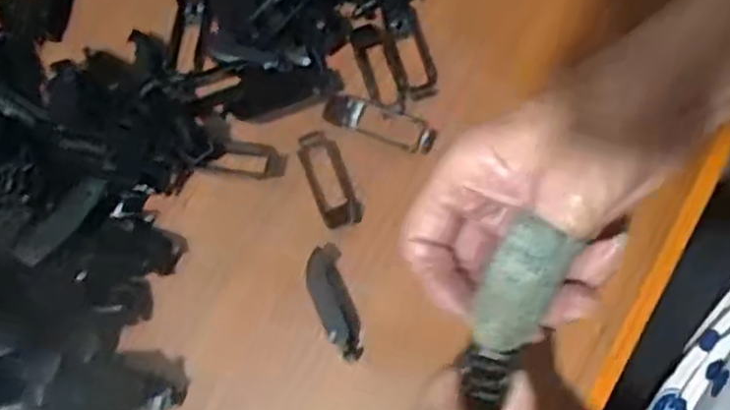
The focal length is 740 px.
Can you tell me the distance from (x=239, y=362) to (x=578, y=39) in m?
0.241

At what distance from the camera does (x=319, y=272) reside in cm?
35.0

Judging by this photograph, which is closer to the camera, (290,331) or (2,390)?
(2,390)

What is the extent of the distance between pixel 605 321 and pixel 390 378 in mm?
104

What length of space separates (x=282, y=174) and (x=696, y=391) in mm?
249

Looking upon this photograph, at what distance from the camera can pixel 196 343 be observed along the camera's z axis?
0.363 m

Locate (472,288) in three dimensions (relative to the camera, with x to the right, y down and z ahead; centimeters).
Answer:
(4.1, 3.2, 27.8)

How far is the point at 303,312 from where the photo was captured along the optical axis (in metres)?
0.364

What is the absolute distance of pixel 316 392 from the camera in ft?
1.152

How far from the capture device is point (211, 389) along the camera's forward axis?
0.355m

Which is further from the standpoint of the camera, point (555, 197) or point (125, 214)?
point (125, 214)

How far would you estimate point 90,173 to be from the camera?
0.372 metres

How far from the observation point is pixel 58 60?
0.423 meters

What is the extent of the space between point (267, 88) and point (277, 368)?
5.71 inches

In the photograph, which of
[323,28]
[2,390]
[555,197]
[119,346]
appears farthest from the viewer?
[323,28]

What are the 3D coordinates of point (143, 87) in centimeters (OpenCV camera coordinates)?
(-11.5, -6.1, 38.6)

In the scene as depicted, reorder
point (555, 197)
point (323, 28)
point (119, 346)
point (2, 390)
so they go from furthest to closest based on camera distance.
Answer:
point (323, 28), point (119, 346), point (2, 390), point (555, 197)

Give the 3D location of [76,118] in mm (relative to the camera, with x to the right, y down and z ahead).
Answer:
(-146, -44, 377)

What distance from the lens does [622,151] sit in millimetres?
245

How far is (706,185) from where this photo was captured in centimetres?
32.0

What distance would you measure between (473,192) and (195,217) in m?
0.169

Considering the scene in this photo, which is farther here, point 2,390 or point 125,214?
point 125,214

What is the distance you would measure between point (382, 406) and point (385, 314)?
0.141ft
